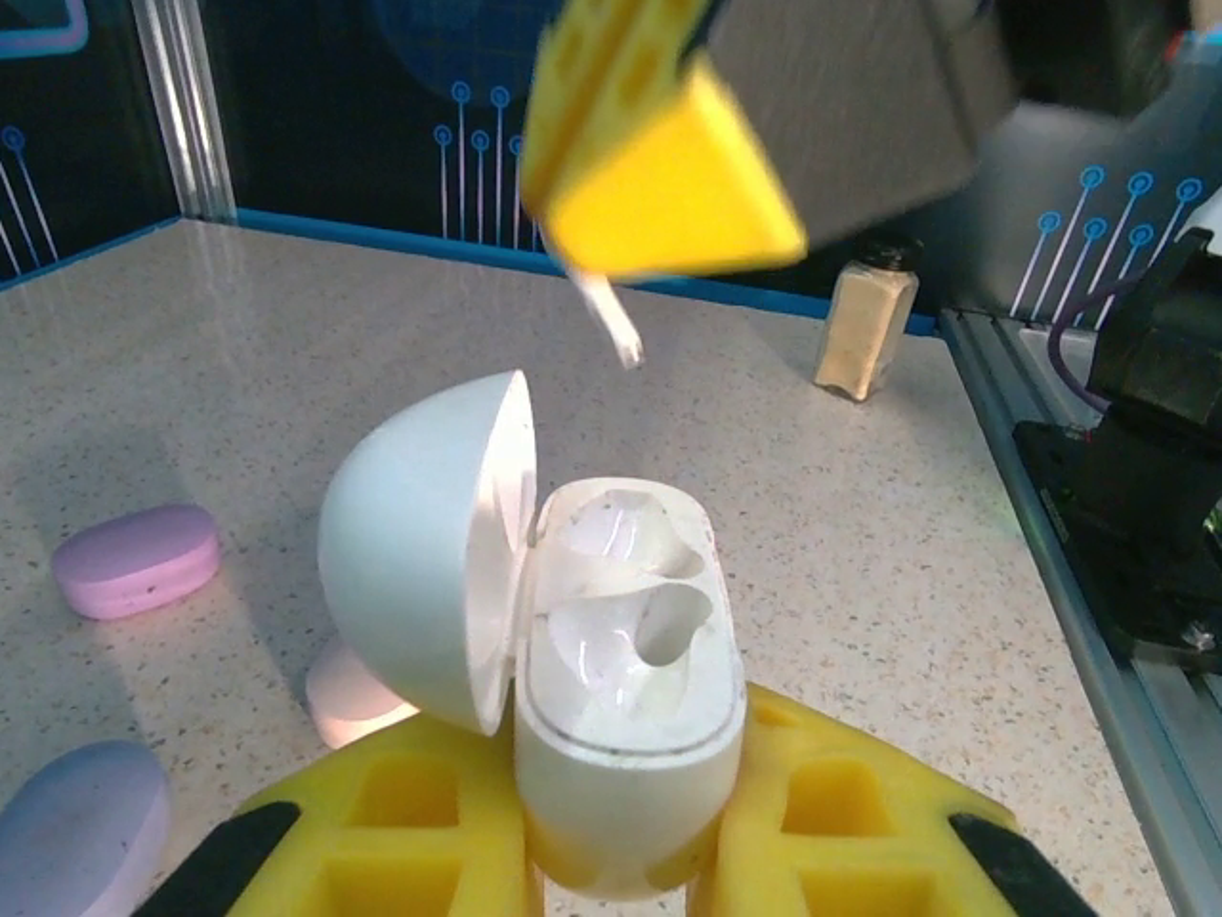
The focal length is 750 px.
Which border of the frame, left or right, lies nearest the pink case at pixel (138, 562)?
left
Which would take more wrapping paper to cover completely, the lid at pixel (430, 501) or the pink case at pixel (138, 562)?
the pink case
